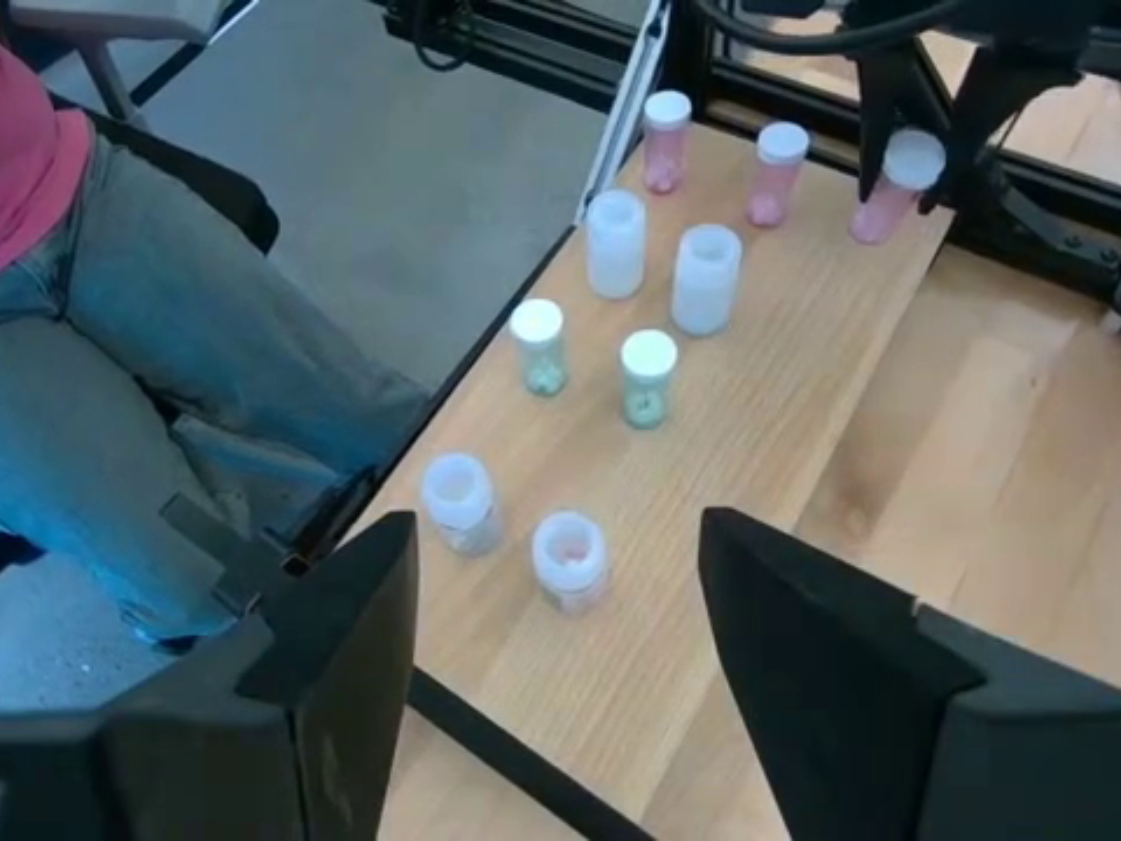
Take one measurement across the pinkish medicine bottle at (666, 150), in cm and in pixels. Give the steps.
True span ≈ 6.3 cm
Opposite edges: (666, 92), (666, 192)
Span in pixels = 192 - 92 = 100 px
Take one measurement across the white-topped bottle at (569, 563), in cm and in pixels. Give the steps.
True span ≈ 3.3 cm
Opposite edges: (533, 563), (608, 563)
Span in pixels = 608 - 533 = 75 px
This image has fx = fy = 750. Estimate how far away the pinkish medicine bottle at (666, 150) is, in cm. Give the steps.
Depth = focal length * true span / span in pixels = 750 * 6.3 / 100 = 47.2 cm
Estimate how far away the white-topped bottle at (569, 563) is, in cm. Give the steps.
Depth = focal length * true span / span in pixels = 750 * 3.3 / 75 = 33.0 cm
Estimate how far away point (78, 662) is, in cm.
129.8
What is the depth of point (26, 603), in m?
1.373
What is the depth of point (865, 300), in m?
0.434
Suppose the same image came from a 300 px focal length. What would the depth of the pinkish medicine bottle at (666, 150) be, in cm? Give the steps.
Depth = focal length * true span / span in pixels = 300 * 6.3 / 100 = 18.9 cm
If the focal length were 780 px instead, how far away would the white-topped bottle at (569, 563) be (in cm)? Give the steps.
Depth = focal length * true span / span in pixels = 780 * 3.3 / 75 = 34.3 cm
